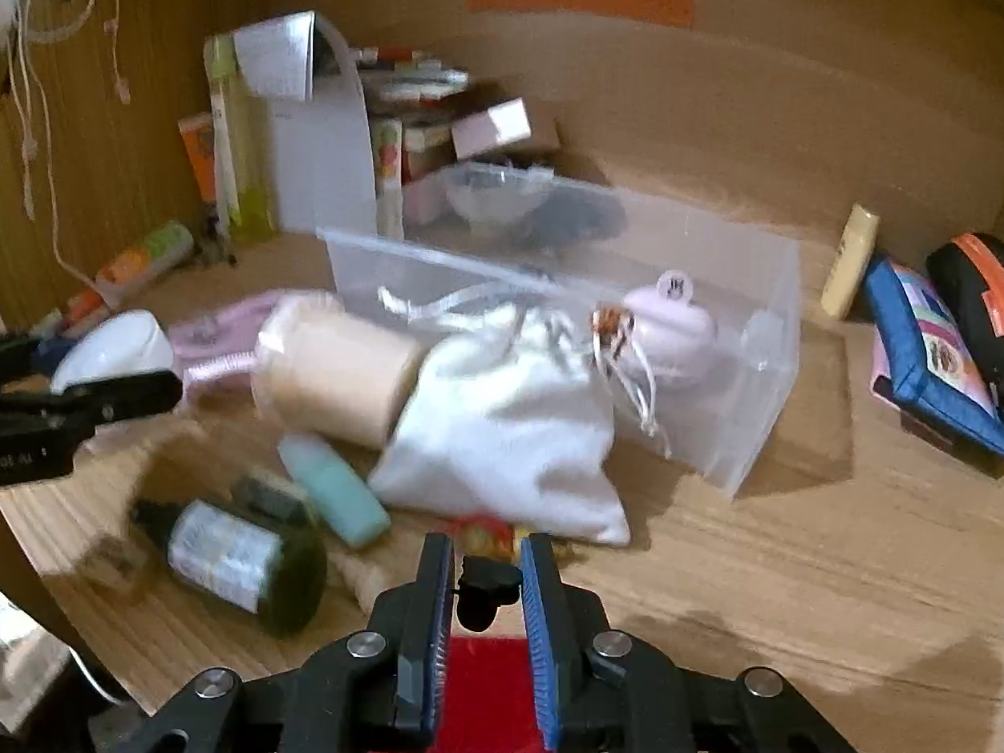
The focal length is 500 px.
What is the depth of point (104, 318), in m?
0.328
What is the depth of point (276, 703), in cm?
6.5
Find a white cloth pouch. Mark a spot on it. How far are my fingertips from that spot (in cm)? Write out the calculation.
Where the fingertips would meet: at (485, 565), depth ~ 12.9 cm
White cloth pouch: at (504, 428), depth ~ 17.5 cm
Ahead = object depth - fingertip depth = 17.5 - 12.9 = 4.6 cm
Right of the fingertips ~ 0.7 cm
Down from the fingertips ~ -3.7 cm
Total distance = sqrt(ahead**2 + right**2 + down**2) = sqrt(4.6**2 + 0.7**2 + (-3.7)**2) = 5.9 cm
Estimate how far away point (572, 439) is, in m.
0.181
